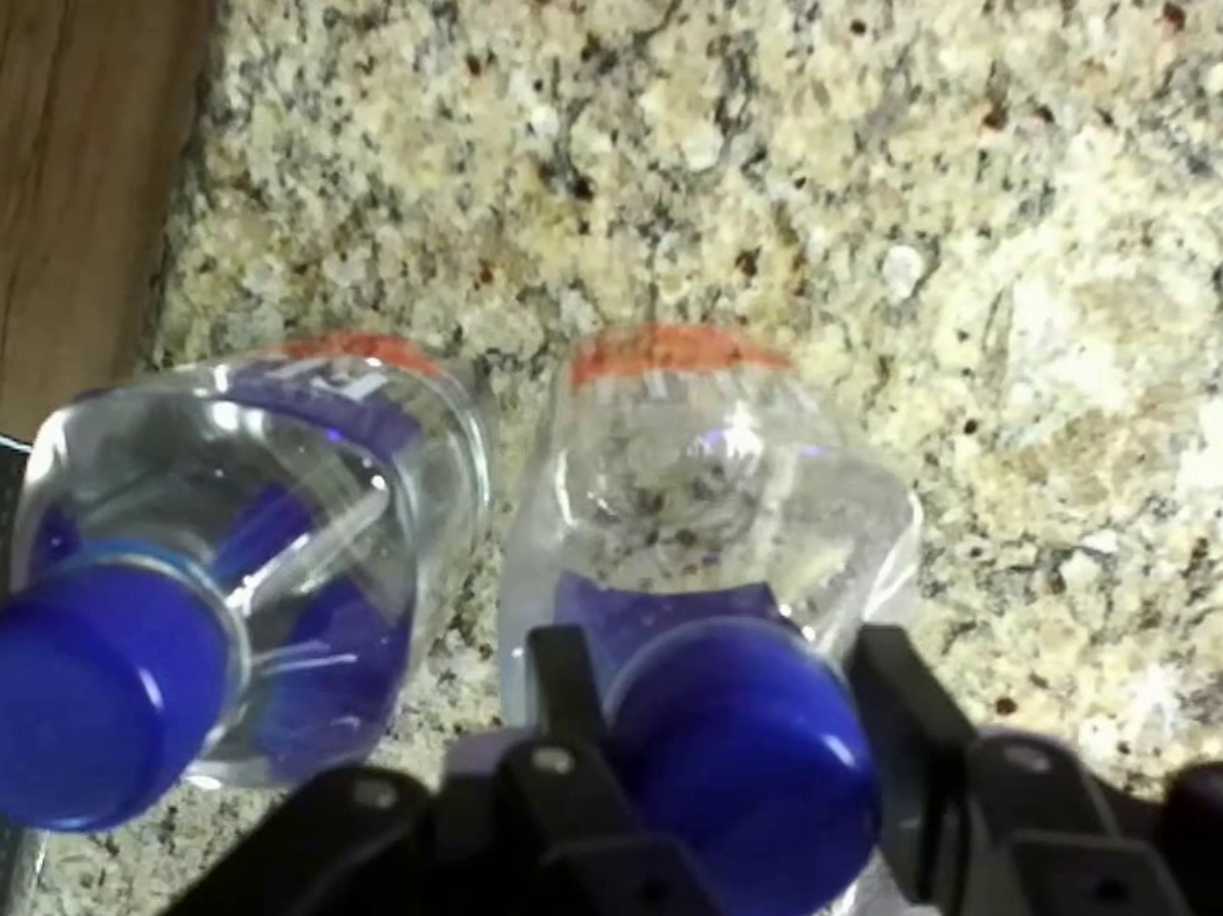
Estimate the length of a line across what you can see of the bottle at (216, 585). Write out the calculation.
Real size ≈ 6.6 cm
Endpoints: (167, 373), (263, 785)
Size in pixels = √((263 - 167)² + (785 - 373)²) = 423 px
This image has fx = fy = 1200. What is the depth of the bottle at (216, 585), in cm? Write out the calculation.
Distance = focal length × real size / size in pixels = 1200 × 6.6 / 423 = 18.7 cm
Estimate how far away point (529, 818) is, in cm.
11.6
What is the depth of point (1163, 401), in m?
0.286
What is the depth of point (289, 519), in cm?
17.6
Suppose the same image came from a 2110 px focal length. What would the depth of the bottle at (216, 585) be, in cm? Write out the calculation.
Distance = focal length × real size / size in pixels = 2110 × 6.6 / 423 = 32.9 cm
